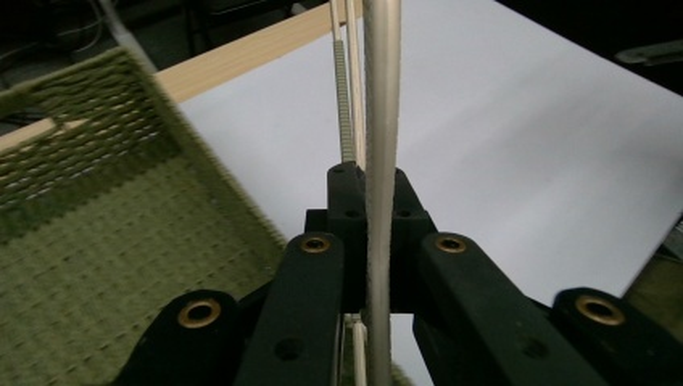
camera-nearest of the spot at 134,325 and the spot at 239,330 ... the spot at 239,330
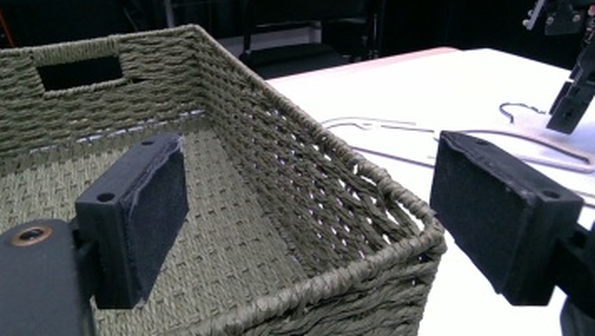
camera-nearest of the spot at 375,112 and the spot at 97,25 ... the spot at 375,112
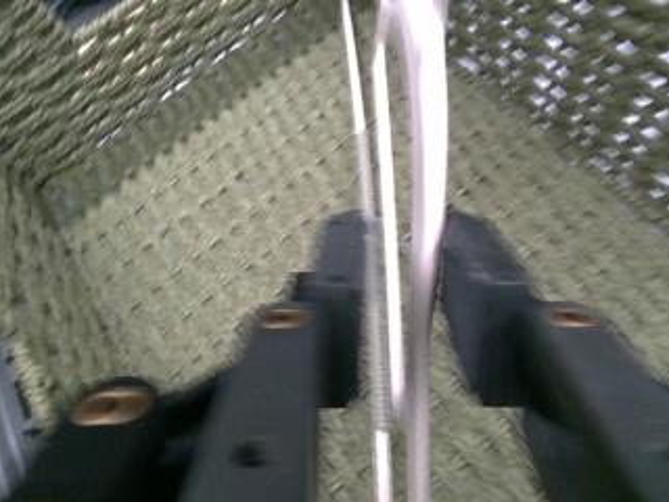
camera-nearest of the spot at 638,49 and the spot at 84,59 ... the spot at 638,49
